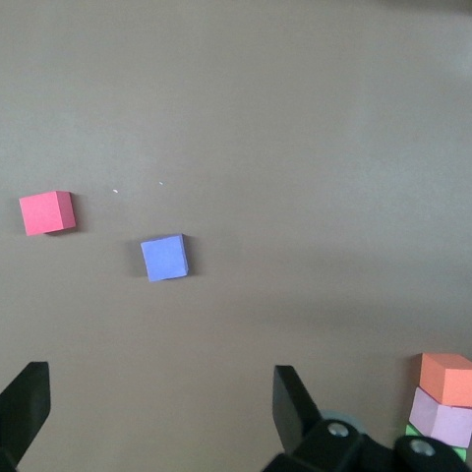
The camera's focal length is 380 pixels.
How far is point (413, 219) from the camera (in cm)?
61.9
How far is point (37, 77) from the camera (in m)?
0.62
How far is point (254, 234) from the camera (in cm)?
63.3
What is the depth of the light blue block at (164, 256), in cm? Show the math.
Actual span ≈ 6.3 cm
Edge pixels: (161, 238), (168, 279)
Span in the image = sqrt((168 - 161)^2 + (279 - 238)^2) = 42 px
Depth = focal length * actual span / span in the image = 380 * 6.3 / 42 = 57.0 cm
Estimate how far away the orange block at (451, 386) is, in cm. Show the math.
Actual span ≈ 8.4 cm
Edge pixels: (450, 405), (454, 354)
Span in the image = sqrt((454 - 450)^2 + (405 - 354)^2) = 51 px
Depth = focal length * actual span / span in the image = 380 * 8.4 / 51 = 62.6 cm
